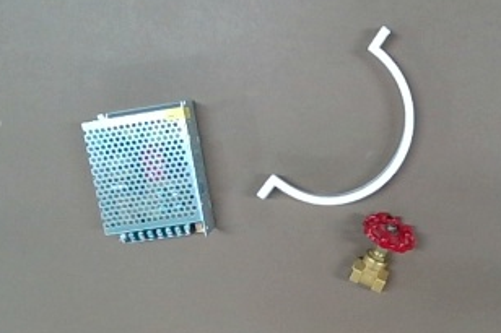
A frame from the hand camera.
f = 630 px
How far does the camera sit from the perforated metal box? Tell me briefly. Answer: 590 millimetres or so.
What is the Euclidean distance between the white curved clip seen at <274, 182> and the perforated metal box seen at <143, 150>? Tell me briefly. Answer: Around 125 millimetres, point to point.
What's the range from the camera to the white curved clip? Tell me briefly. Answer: It's about 599 millimetres away.
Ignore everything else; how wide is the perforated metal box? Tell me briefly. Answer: I'd say 104 millimetres.
